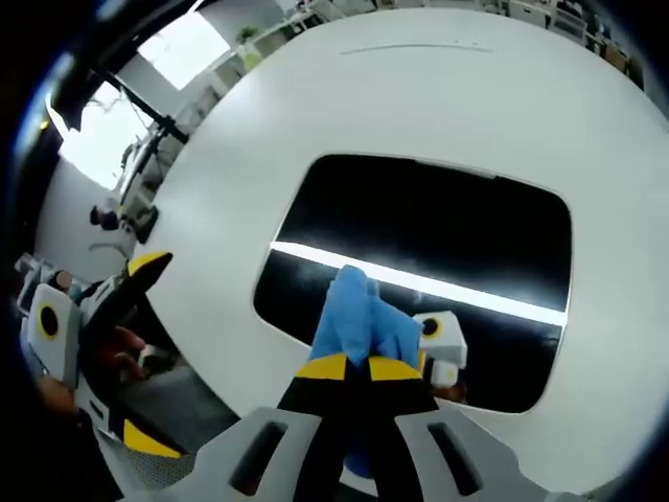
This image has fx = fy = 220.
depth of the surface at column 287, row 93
The depth of the surface at column 287, row 93 is 30.4 cm.
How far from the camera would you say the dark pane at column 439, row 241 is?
The estimated depth of the dark pane at column 439, row 241 from the camera is 13.6 cm.
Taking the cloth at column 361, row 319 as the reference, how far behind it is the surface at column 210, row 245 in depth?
The additional distance from the camera to the surface at column 210, row 245, beyond the cloth at column 361, row 319, is 12.0 cm.
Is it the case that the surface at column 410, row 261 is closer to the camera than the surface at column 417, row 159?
Yes
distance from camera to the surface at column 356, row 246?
The estimated depth of the surface at column 356, row 246 from the camera is 15.6 cm.
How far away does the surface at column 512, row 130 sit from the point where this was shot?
Relative to the camera, the surface at column 512, row 130 sits at a depth of 14.2 cm.
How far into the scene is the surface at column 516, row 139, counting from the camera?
The camera is separated from the surface at column 516, row 139 by 13.8 cm.
